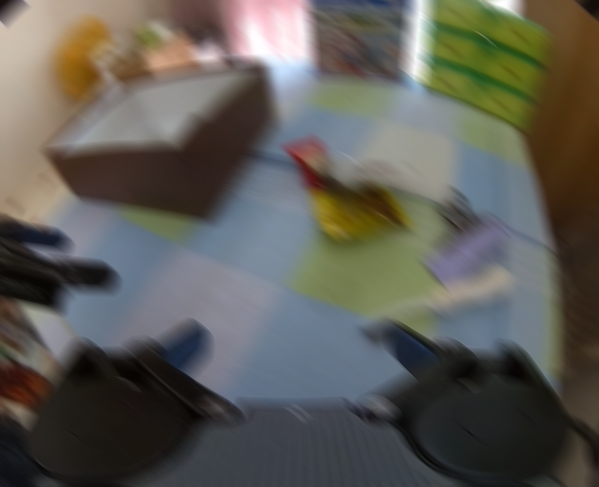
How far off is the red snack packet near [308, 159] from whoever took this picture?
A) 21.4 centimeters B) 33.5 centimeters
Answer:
B
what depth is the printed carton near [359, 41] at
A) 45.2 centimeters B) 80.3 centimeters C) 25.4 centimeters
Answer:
A
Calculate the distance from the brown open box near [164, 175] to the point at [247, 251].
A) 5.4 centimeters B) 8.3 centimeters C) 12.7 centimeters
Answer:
C
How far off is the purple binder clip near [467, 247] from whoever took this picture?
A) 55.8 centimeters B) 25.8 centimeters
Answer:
B
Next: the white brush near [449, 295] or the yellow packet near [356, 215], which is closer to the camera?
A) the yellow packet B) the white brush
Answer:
B
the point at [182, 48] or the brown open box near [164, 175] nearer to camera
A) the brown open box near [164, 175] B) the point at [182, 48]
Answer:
A
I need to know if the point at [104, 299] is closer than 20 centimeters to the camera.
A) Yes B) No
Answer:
B
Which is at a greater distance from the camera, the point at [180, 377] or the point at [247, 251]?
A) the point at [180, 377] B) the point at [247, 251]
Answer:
B
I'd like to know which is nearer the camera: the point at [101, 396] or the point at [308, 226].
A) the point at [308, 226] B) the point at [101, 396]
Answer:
B
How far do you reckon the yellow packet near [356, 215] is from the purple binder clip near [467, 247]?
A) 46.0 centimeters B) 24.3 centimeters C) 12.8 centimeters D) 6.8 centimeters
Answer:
C
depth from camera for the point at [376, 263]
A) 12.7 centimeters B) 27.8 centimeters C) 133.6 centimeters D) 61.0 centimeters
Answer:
B
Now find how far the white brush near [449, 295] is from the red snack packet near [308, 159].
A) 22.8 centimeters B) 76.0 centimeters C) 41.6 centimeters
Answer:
A
